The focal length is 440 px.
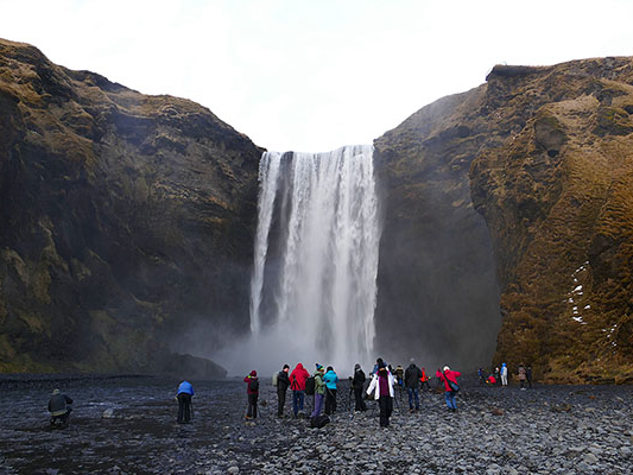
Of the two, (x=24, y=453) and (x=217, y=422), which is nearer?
(x=24, y=453)

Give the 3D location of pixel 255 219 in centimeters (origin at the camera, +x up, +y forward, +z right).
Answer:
(271, 6500, -892)

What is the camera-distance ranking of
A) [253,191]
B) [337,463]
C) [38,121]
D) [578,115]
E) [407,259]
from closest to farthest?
[337,463]
[578,115]
[38,121]
[407,259]
[253,191]

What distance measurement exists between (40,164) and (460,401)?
42610 millimetres

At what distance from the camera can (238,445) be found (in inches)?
429

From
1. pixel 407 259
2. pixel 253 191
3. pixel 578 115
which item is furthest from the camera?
pixel 253 191

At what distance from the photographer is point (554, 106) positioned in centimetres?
3760

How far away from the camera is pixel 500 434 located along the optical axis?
11.2 m

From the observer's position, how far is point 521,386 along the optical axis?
23787 mm

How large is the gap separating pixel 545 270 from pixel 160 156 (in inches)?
1822

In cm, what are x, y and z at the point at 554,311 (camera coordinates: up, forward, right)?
(-445, 2710, 1421)

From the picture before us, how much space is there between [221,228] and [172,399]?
37.3 meters

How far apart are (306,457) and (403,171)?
165 ft

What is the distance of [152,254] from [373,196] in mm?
29137

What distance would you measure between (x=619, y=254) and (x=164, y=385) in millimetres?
30355

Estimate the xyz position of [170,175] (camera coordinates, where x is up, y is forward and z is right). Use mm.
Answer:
(8028, 56658, -18822)

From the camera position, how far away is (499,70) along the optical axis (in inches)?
2013

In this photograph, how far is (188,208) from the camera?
185 feet

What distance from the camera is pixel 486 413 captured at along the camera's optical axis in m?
14.9

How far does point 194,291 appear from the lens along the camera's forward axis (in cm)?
5651

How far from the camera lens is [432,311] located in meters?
52.5

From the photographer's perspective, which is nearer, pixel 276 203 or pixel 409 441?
pixel 409 441

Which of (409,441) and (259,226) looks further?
(259,226)
